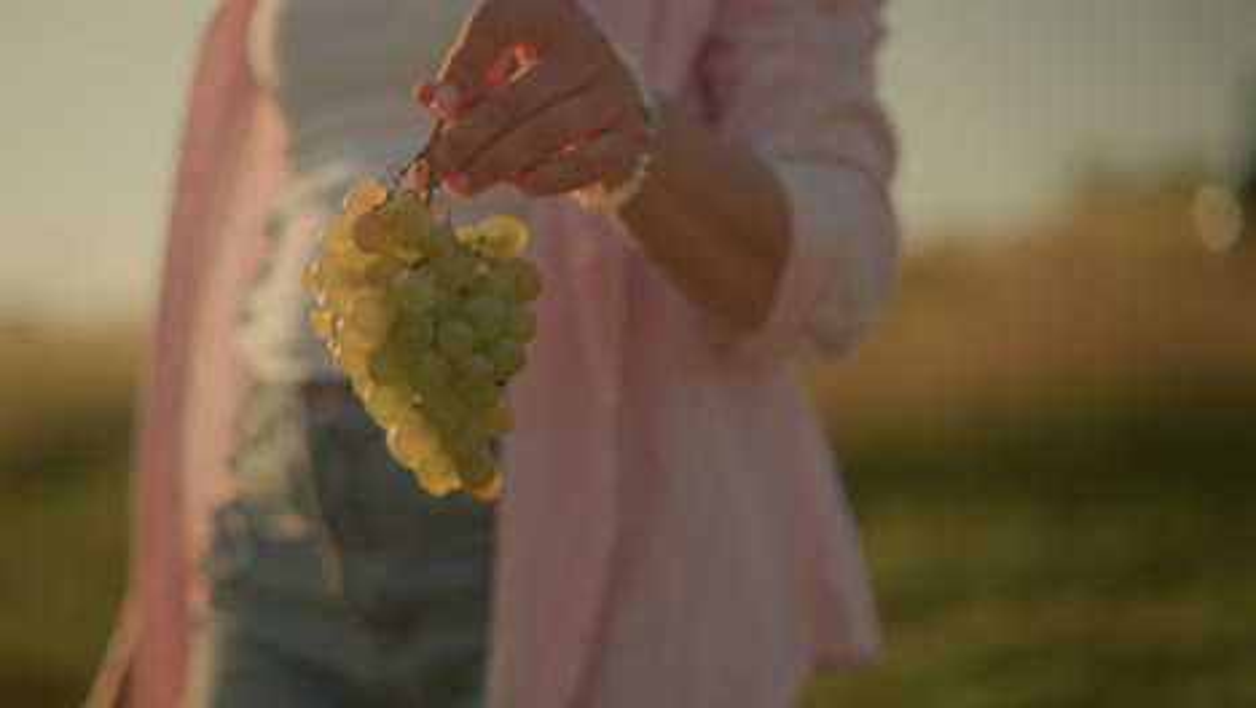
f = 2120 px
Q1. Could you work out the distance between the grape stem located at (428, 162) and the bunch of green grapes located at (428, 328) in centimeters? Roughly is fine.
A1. 7 centimeters

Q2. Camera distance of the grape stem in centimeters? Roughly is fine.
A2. 86 centimeters

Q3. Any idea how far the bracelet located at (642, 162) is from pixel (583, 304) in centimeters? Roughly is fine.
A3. 17 centimeters

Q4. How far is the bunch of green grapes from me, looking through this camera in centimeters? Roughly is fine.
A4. 86 centimeters

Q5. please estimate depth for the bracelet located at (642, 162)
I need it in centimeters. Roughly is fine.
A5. 100 centimeters

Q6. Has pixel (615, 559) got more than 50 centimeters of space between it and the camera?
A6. yes

